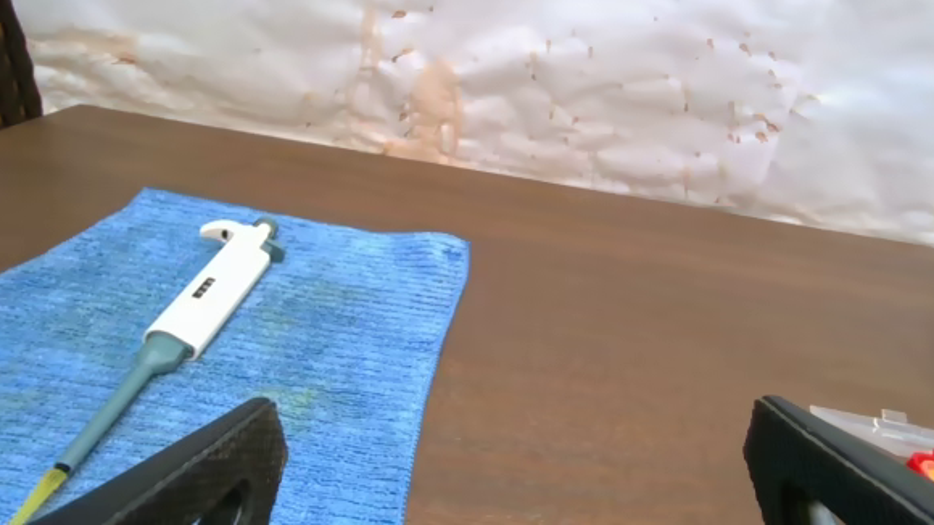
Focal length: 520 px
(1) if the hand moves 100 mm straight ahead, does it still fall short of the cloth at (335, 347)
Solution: Yep.
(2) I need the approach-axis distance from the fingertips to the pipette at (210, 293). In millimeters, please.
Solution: 199 mm.
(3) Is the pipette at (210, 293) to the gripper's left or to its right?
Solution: Left.
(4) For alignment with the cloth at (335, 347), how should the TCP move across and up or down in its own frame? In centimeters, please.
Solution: 12.1 cm to the left, 13.9 cm down.
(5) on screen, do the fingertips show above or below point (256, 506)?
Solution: Above.
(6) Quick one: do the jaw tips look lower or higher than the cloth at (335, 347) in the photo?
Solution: Lower.
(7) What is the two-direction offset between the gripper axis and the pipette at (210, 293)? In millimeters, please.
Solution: 202 mm to the left, 107 mm down.
